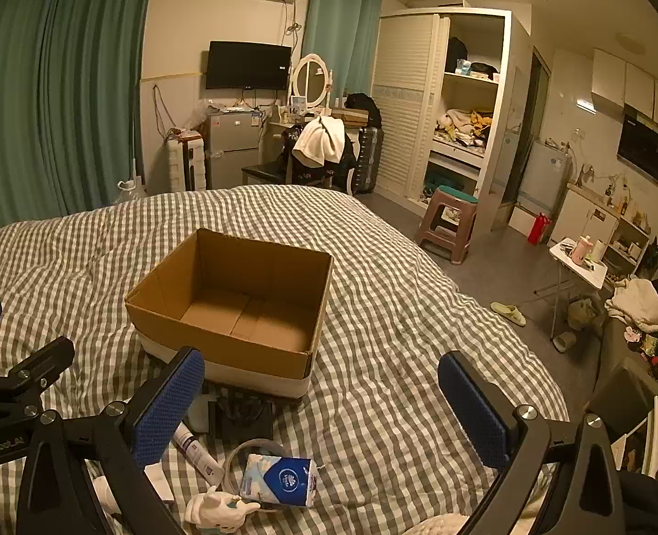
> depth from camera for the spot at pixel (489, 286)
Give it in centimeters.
About 176 centimeters.
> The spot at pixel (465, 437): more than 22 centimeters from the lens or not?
yep
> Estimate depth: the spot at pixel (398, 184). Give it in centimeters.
I'd estimate 280 centimeters.
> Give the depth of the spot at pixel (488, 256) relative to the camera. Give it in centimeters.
The depth is 215 centimeters.
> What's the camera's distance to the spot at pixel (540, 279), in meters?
Around 1.94 meters.
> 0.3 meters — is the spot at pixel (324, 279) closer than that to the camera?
nope
